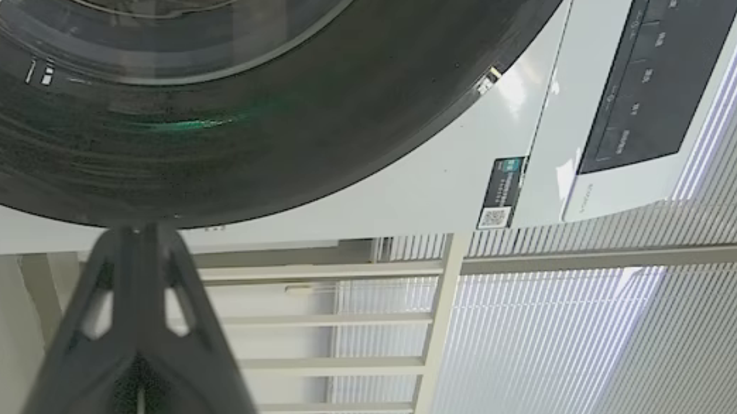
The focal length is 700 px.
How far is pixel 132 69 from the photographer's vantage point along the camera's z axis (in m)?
0.42

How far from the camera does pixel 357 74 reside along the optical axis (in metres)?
0.42

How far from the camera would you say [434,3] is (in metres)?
0.40

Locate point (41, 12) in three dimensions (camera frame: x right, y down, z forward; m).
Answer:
(-0.206, -0.125, 0.405)

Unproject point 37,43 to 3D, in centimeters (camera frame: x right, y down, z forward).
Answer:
(-21.0, -10.4, 40.7)

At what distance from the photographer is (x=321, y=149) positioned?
1.426 feet

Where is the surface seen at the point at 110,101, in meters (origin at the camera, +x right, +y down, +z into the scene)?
(-0.158, -0.064, 0.410)

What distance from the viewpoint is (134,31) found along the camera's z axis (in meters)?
0.42

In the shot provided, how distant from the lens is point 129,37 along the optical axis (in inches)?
16.62

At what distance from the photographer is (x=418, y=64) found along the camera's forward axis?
41.7 centimetres

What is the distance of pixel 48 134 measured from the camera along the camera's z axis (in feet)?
1.31

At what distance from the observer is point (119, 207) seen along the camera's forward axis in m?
0.43

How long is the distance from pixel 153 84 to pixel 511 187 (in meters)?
0.27
